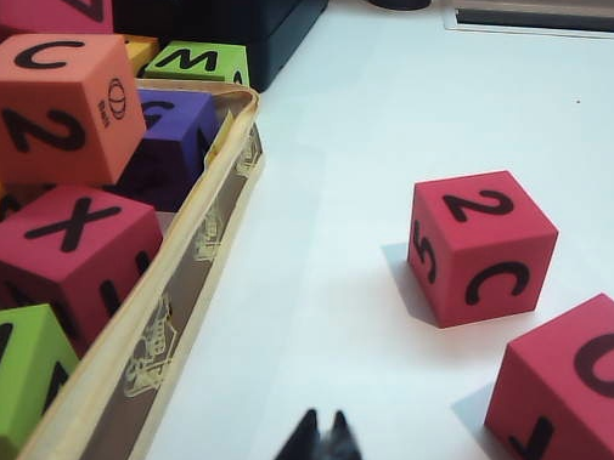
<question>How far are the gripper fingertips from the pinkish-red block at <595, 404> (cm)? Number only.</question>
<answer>11.4</answer>
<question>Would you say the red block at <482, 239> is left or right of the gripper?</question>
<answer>right</answer>
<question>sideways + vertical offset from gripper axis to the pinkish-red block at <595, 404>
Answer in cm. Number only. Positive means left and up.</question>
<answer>-7.7, -5.9</answer>
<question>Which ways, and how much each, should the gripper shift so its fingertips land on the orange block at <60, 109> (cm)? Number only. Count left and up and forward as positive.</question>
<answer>+12.2, +0.5, +15.4</answer>
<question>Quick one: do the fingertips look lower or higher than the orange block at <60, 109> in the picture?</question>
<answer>lower</answer>
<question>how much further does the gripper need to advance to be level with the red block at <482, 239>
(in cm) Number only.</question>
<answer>13.7</answer>
